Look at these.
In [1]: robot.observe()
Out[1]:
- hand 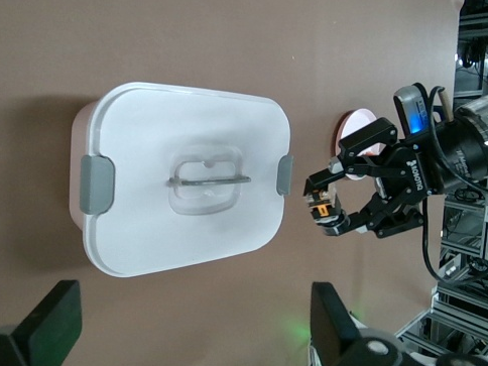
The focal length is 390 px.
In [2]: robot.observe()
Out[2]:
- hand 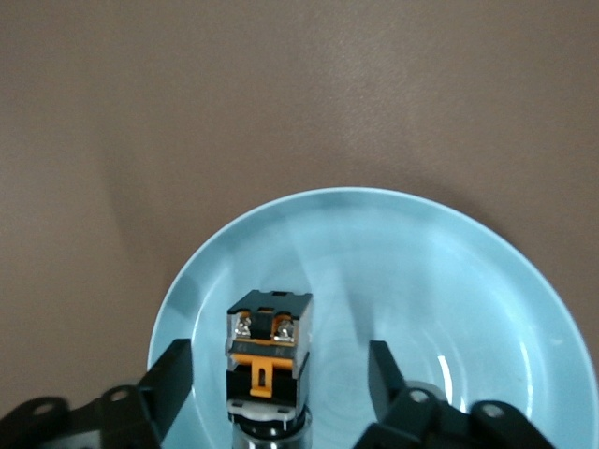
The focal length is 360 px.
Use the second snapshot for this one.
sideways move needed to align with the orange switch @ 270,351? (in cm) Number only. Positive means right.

-0.2

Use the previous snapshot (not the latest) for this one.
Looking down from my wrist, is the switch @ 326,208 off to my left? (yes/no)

no

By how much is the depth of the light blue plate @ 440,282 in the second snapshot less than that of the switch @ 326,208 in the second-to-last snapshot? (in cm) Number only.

32.8

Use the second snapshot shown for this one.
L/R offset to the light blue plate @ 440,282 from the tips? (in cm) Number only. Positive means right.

6.9

